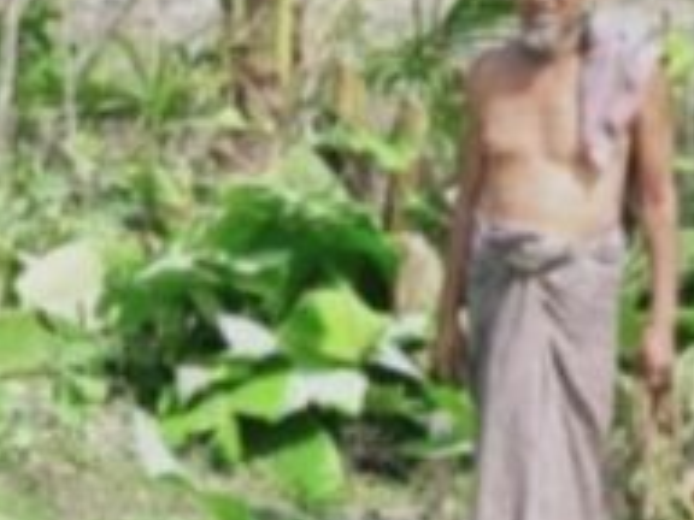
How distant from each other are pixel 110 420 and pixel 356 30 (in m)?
3.28

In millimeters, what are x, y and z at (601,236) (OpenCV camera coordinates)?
(468, -43, 5327)

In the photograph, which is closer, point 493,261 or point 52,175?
point 493,261

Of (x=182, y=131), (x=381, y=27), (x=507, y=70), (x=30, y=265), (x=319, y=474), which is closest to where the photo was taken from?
(x=507, y=70)

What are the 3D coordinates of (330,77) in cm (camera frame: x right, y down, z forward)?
(-5, -61, 957)

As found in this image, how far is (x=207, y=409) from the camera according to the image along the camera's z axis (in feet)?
23.0

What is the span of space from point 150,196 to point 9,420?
177cm

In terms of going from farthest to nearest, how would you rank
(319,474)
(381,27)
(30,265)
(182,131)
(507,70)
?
(381,27)
(182,131)
(30,265)
(319,474)
(507,70)

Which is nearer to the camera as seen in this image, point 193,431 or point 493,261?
point 493,261

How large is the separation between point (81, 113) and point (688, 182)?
2.68 m

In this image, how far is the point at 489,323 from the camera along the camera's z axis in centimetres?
542

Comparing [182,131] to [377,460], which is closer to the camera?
[377,460]

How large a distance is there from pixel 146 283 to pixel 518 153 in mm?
2151

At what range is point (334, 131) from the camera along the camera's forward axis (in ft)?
27.5

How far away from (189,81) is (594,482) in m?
4.89

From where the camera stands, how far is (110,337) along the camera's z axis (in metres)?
7.60

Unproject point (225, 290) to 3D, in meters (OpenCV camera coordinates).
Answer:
(-0.31, 0.08, 7.26)

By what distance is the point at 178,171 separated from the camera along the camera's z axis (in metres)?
9.04

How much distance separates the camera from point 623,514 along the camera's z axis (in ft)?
18.5

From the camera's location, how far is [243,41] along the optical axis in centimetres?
973

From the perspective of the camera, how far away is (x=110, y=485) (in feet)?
22.2

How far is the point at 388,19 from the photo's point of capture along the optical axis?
46.1ft

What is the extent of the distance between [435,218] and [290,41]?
2419 millimetres
